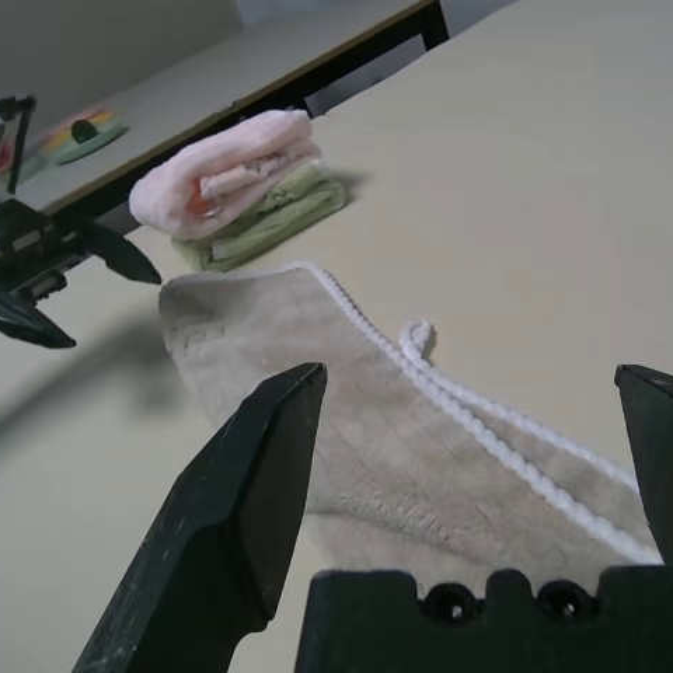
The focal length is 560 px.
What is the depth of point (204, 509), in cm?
7.8
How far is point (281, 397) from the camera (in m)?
0.105
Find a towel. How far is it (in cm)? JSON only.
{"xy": [390, 447], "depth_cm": 29.3}
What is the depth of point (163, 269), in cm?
58.5
